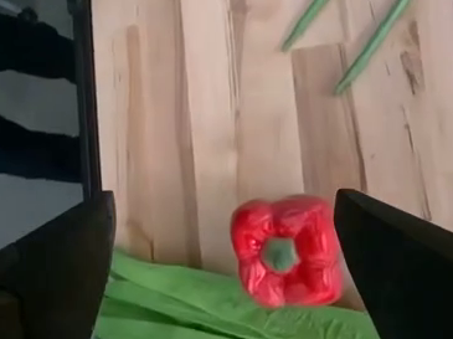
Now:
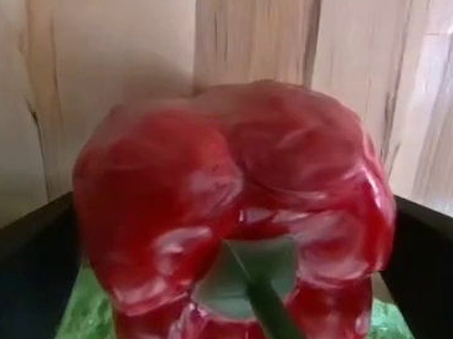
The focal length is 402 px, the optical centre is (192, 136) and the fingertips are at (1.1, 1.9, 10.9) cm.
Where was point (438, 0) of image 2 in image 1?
[437, 156]
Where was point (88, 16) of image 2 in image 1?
[259, 179]
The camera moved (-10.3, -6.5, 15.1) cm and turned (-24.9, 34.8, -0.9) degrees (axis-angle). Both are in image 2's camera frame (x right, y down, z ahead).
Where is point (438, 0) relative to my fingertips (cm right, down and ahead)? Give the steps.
In image 1: (437, 156)
Lens distortion: small
Without the rotation = (437, 156) rotated by (24.9, -34.8, 0.9) degrees = (172, -20)
Disparity in x = 172 - 438 = -266 px
Pixels from centre = 172 - 192 = -20 px
Depth = (focal length * move right - pixels from centre * move ahead) / disparity = (402 * (-10.3) - (-20) * 15.1) / (-266) = (-4140.6 - (-302)) / (-266) = -3838.6 / (-266) = 14.4 cm
Right of the camera = (x - centre x) * depth / focal length = (438 - 192) * 14.4 / 402 = 8.8 cm
Down from the camera = (y - centre y) * depth / focal length = (0 - 136) * 14.4 / 402 = -4.9 cm
From the fingertips = (right, down, depth) - fingertips = (8.8, -4.9, 14.4) - (1.1, 1.9, 10.9) = (7.7, -6.8, 3.5) cm
If I closed now, would that point be between the fingertips? no
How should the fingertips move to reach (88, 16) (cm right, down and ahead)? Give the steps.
In image 1: (259, 179)
Lens distortion: small
Without the rotation = (259, 179) rotated by (24.9, -34.8, 0.9) degrees = (-6, -13)
Disparity in x = -6 - 88 = -94 px
Pixels from centre = -6 - 192 = -198 px
Depth = (focal length * move right - pixels from centre * move ahead) / disparity = (402 * (-10.3) - (-198) * 15.1) / (-94) = (-4140.6 - (-2989.8)) / (-94) = -1150.8 / (-94) = 12.2 cm
Right of the camera = (x - centre x) * depth / focal length = (88 - 192) * 12.2 / 402 = -3.2 cm
Down from the camera = (y - centre y) * depth / focal length = (16 - 136) * 12.2 / 402 = -3.6 cm
From the fingertips = (right, down, depth) - fingertips = (-3.2, -3.6, 12.2) - (1.1, 1.9, 10.9) = (-4.3, -5.5, 1.3) cm
If I closed now, would that point be between the fingertips? no
